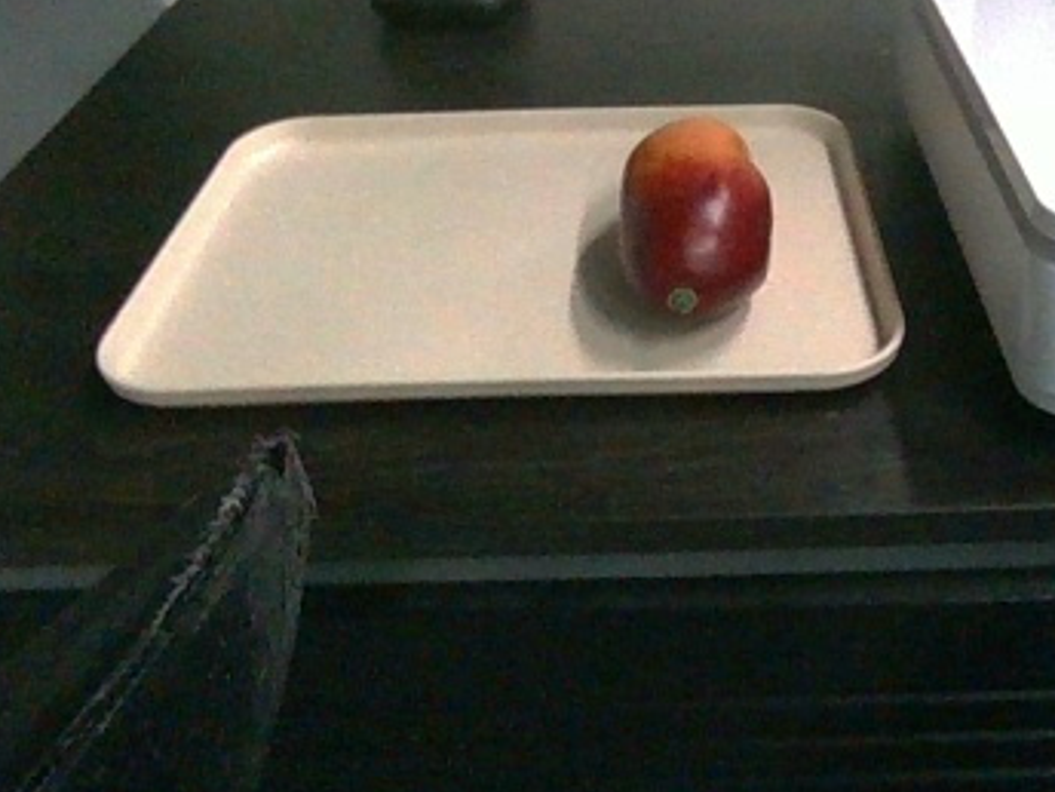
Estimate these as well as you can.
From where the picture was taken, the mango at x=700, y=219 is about 17.9 in away.
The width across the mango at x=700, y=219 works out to 2.2 in.
